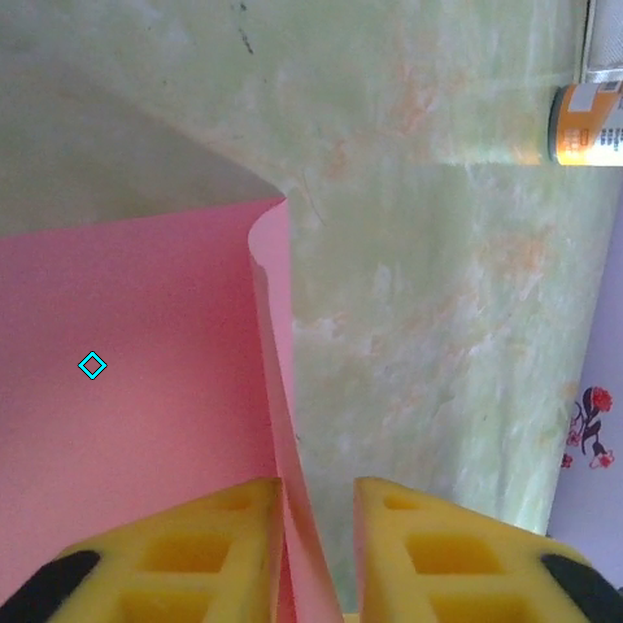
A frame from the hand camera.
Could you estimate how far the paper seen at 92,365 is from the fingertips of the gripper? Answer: 54 millimetres away.
